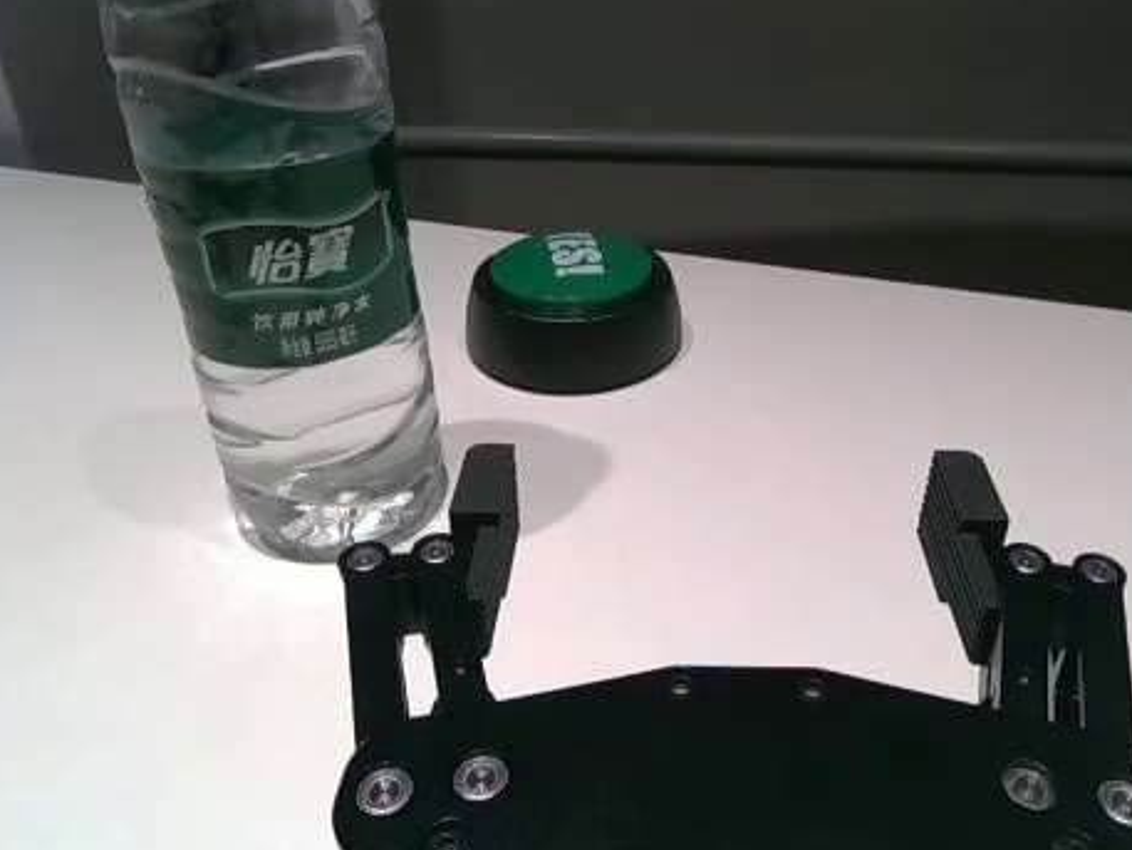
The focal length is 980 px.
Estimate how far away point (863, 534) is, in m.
0.288
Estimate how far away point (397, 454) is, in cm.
27.2
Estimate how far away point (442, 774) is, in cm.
10.3
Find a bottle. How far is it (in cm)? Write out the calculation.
Pixel: (241, 33)
Edges: (143, 175), (393, 112)
Size in pixels = sqrt((393 - 143)**2 + (175 - 112)**2) = 258 px
Real size ~ 5.8 cm
Distance from the camera = focal length * real size / size in pixels = 980 * 5.8 / 258 = 22.0 cm
